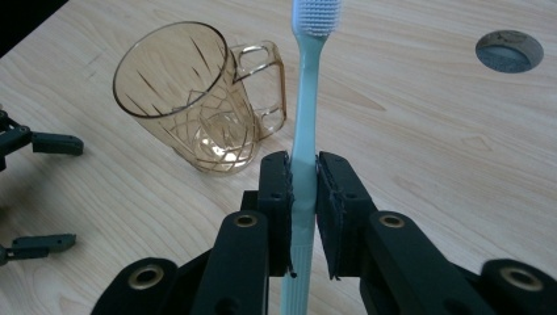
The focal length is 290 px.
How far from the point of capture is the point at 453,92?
0.791ft

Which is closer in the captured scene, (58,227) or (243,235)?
(243,235)

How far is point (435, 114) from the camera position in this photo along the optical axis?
23.5cm

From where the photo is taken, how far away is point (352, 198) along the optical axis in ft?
0.250

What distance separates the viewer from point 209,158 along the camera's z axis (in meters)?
0.213

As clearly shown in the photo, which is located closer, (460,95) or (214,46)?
(214,46)

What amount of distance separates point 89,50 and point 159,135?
0.939ft

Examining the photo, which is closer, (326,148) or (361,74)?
(326,148)

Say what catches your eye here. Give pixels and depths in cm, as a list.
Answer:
- light blue toothbrush (306,99): 10.1 cm
- disc (509,51): 25.8 cm

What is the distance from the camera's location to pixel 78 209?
0.269 metres

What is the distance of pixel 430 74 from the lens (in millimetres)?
253

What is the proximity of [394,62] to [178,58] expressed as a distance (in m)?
0.192

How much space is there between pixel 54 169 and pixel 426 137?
1.180 ft

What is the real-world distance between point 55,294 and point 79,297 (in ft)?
0.076

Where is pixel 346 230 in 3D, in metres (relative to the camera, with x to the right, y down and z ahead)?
(0.018, 0.020, 0.076)

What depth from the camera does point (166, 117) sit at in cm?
15.8

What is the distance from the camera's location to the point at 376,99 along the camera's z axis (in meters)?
0.253

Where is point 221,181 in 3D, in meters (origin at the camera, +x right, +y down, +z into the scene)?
(-0.049, 0.021, 0.248)
